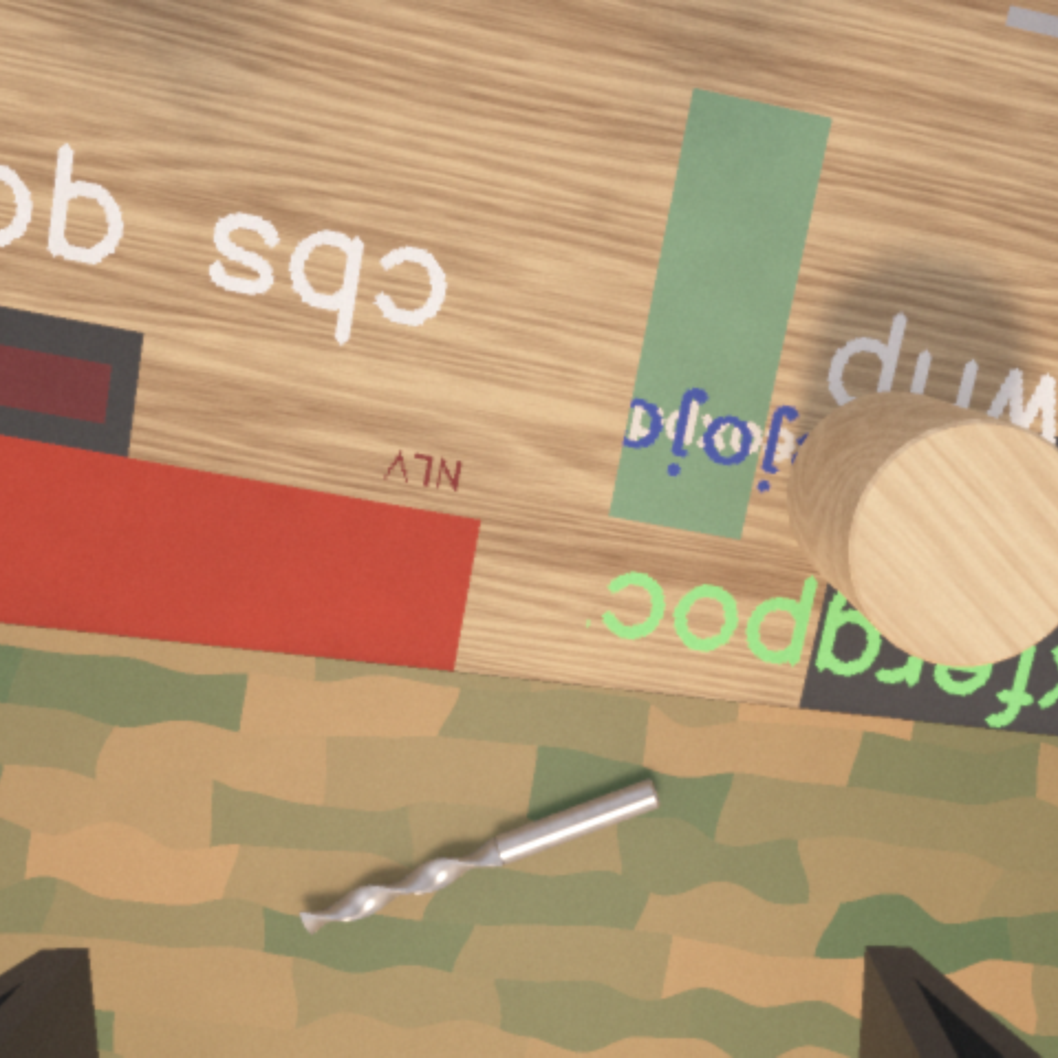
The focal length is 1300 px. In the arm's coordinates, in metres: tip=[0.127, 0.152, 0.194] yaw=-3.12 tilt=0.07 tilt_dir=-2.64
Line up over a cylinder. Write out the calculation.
Cylinder: pixel (942, 525)
Where the gripper would land: (494, 579)
Offset right in the picture ≈ 0.080 m
Offset up in the picture ≈ 0.022 m
Picture right, in the arm's axes = (cos(yaw), sin(yaw)) = (cos(-3.12), sin(-3.12)) = (-1.000, -0.022)
Picture up, in the arm's axes = (-sin(yaw), cos(yaw)) = (0.022, -1.000)
Move = offset right · picture right + offset up · picture up = 0.080 · (-1.000, -0.022) + 0.022 · (0.022, -1.000) = (-0.080, -0.024) m
Target = tip + move = (0.127, 0.152) + (-0.080, -0.024) = (0.047, 0.128) m
Length of the move = √((-0.080)² + (-0.024)²) = 0.084 m
Lined up to begin with (within 0.02 m)? 0.084 ≥ 0.02, so no
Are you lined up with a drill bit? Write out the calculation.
Drill bit: pixel (494, 851)
Where the gripper would land: (494, 579)
Offset right in the picture ≈ -0.001 m
Offset up in the picture ≈ -0.061 m
Picture right, in the arm's axes = (cos(yaw), sin(yaw)) = (cos(-3.12), sin(-3.12)) = (-1.000, -0.022)
Picture up, in the arm's axes = (-sin(yaw), cos(yaw)) = (0.022, -1.000)
Move = offset right · picture right + offset up · picture up = -0.001 · (-1.000, -0.022) + (-0.061) · (0.022, -1.000) = (0.000, 0.061) m
Target = tip + move = (0.127, 0.152) + (0.000, 0.061) = (0.127, 0.213) m
Length of the move = √(0.000² + 0.061²) = 0.061 m
Lined up (within 0.02 m)? 0.061 ≥ 0.02, so no
